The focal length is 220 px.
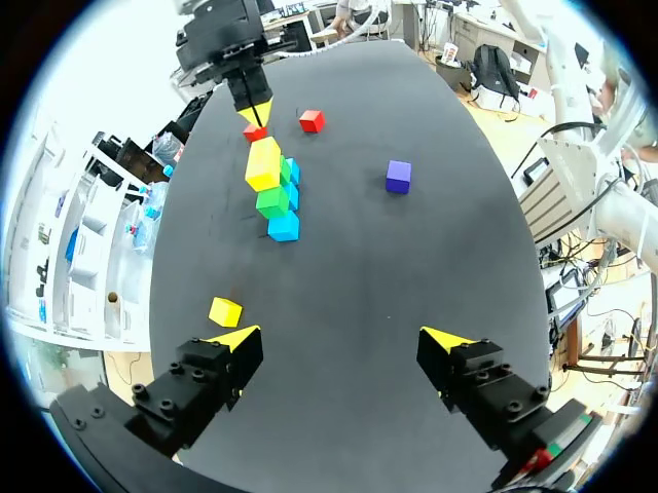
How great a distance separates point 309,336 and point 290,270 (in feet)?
0.284

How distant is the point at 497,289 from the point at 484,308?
31 mm

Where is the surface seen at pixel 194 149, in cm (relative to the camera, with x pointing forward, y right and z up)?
(41.5, -36.5, 25.8)

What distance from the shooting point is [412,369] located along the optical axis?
0.693 ft

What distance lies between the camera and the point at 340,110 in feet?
1.146

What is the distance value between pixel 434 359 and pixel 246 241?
28.7cm

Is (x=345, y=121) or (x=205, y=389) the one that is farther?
(x=345, y=121)

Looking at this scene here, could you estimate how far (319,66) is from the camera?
17.00 inches

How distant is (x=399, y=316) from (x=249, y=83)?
326 millimetres

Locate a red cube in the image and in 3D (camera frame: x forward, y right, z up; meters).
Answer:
[252, 133], at (0.335, -0.160, 0.219)

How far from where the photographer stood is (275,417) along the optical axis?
0.710ft

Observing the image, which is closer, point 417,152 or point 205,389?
point 205,389

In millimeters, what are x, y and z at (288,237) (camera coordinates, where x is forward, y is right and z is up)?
(273, -65, 17)

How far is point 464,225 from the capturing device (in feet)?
0.813

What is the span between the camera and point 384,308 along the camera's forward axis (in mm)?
239

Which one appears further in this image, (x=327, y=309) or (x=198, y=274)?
(x=198, y=274)

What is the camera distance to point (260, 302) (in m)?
0.267

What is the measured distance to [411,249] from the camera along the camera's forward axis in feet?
0.829
